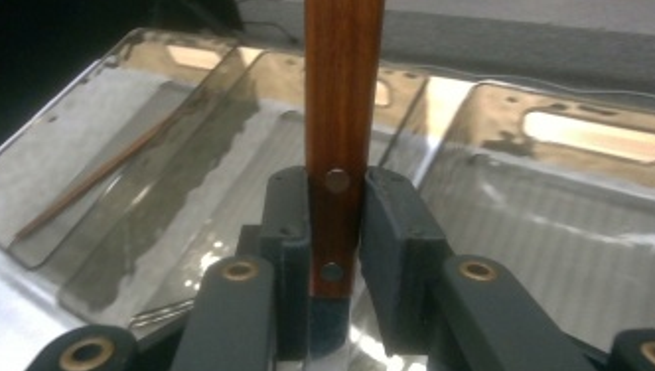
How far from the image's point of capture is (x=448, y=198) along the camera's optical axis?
0.335 m

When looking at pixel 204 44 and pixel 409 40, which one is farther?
pixel 409 40

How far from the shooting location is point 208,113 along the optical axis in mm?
376

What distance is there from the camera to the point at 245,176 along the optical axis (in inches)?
15.61

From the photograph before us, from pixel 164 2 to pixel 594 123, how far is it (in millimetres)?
1551

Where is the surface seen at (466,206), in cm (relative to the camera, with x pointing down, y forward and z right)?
(1.6, 33.6, 10.5)

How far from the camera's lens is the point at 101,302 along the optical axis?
0.971 feet

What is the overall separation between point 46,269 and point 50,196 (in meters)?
0.174

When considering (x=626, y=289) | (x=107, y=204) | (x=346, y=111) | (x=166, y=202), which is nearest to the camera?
(x=346, y=111)

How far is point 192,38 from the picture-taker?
0.431m

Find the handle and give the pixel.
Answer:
(344, 54)

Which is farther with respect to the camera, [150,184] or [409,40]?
[409,40]

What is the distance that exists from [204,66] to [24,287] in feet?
0.918

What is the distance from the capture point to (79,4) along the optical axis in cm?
108.4

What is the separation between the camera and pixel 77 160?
44.4cm

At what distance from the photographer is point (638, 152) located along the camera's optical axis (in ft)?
0.952

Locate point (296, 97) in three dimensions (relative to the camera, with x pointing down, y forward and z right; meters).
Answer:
(-0.087, 0.420, -0.031)

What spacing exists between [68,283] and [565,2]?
69.20 inches
